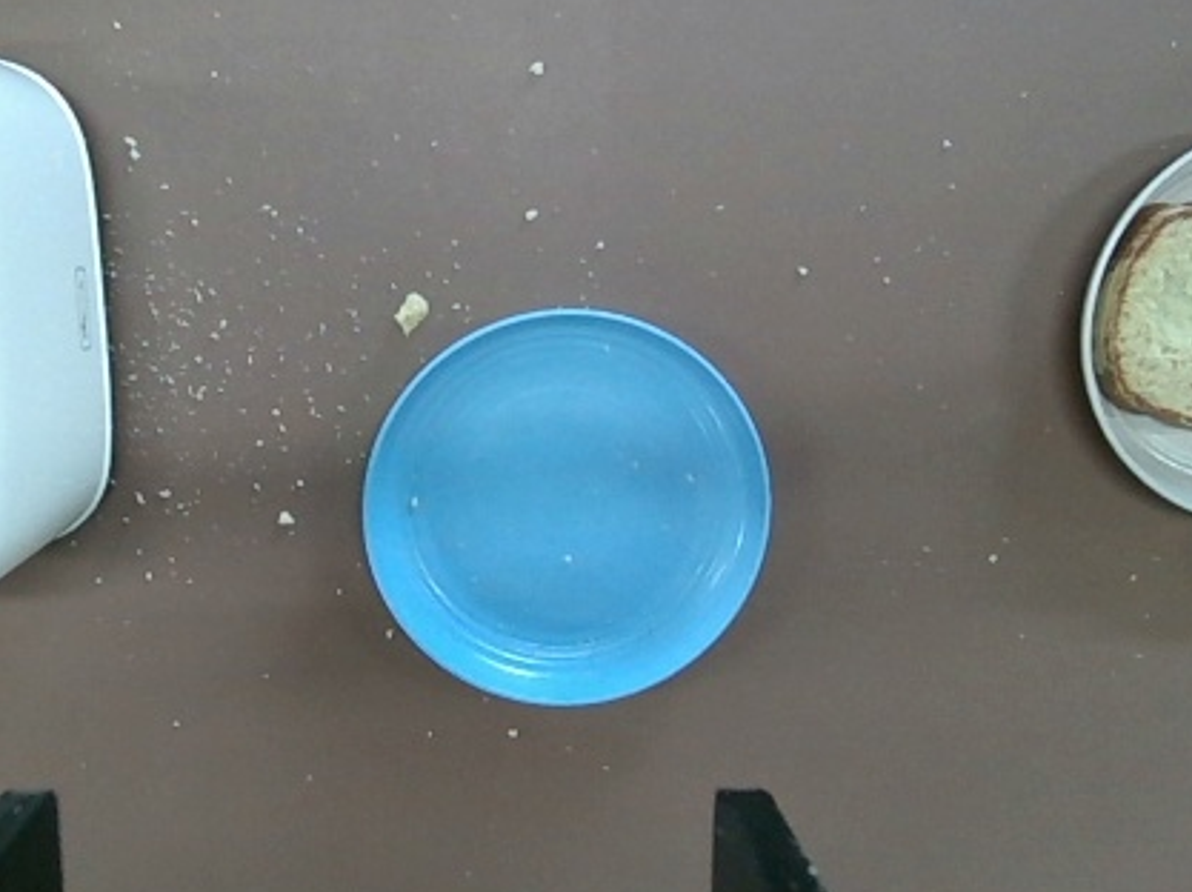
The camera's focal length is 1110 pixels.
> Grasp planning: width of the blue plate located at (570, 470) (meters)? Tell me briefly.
The span of the blue plate located at (570, 470) from edge to edge is 0.196 m.
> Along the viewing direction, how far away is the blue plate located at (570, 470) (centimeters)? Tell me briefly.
The blue plate located at (570, 470) has a depth from the camera of 55.2 cm.
